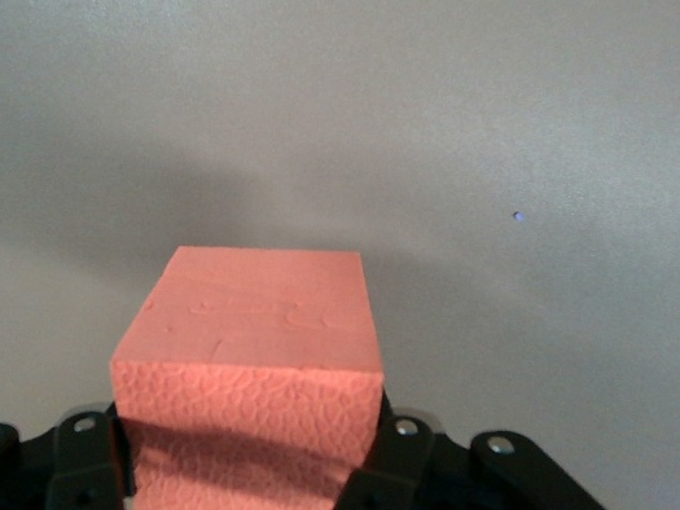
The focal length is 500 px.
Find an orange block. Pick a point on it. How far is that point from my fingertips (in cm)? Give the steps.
Where the fingertips would meet: at (260, 394), depth ~ 16.4 cm
Orange block: at (249, 364), depth ~ 10.7 cm
Forward = object depth - fingertip depth = 10.7 - 16.4 = -5.7 cm
Right of the fingertips ~ 0.1 cm
Down from the fingertips ~ -2.8 cm
Distance = sqrt(forward**2 + right**2 + down**2) = sqrt((-5.7)**2 + 0.1**2 + (-2.8)**2) = 6.4 cm
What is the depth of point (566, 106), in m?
0.24
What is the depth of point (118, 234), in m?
0.26
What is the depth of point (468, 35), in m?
0.23
